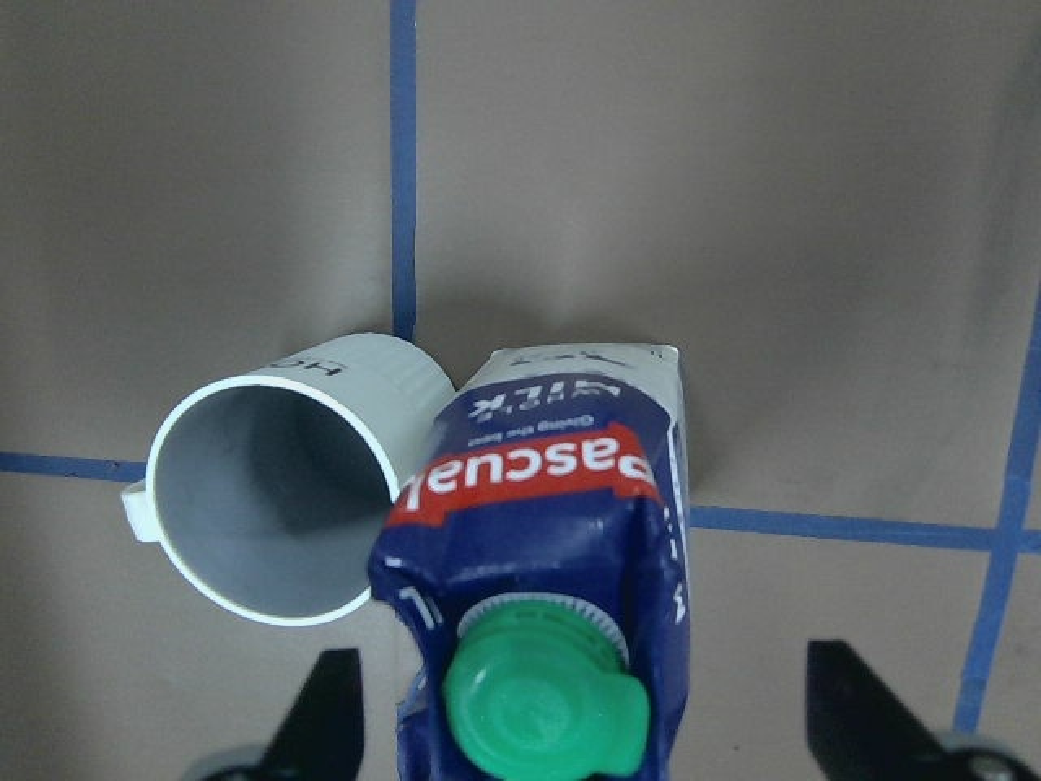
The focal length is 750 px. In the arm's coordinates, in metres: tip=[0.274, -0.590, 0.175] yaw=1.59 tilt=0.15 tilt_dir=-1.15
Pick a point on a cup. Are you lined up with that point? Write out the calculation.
Cup: pixel (280, 464)
Where the gripper would land: (581, 668)
Error right in the picture ≈ -0.140 m
Error up in the picture ≈ 0.004 m
Picture right, in the arm's axes = (cos(yaw), sin(yaw)) = (cos(1.59), sin(1.59)) = (-0.019, 1.000)
Picture up, in the arm's axes = (-sin(yaw), cos(yaw)) = (-1.000, -0.019)
Move = error right × picture right + error up × picture up = -0.140 × (-0.019, 1.000) + 0.004 × (-1.000, -0.019) = (-0.001, -0.140) m
New position = tip + move = (0.274, -0.590) + (-0.001, -0.140) = (0.273, -0.730) m
Distance to move = √((-0.001)² + (-0.140)²) = 0.140 m
Lined up (within 0.02 m)? 0.140 ≥ 0.02, so no
